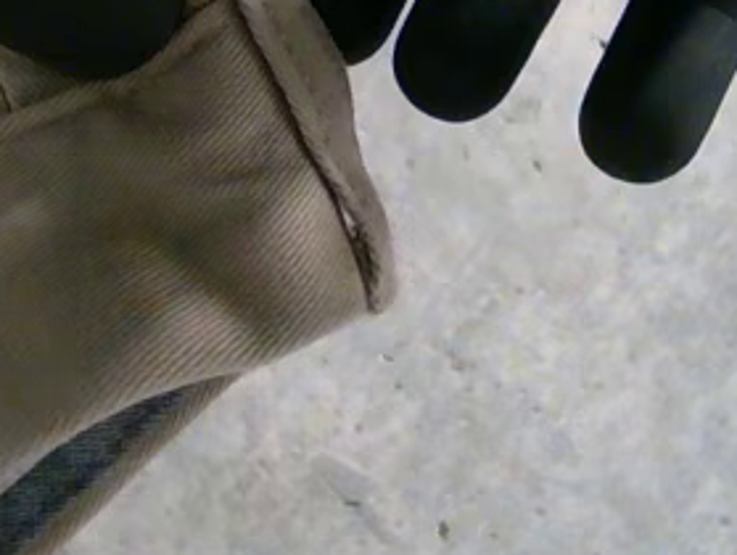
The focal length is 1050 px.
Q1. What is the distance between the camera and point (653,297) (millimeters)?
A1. ~791 millimeters.

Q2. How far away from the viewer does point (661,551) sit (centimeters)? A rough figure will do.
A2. ~75 centimeters.

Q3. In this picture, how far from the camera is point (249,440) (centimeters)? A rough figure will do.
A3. ~73 centimeters.

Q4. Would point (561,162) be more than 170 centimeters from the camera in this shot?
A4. No.

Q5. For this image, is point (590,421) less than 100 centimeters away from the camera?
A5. Yes.

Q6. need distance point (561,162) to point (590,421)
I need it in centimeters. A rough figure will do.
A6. ~19 centimeters.

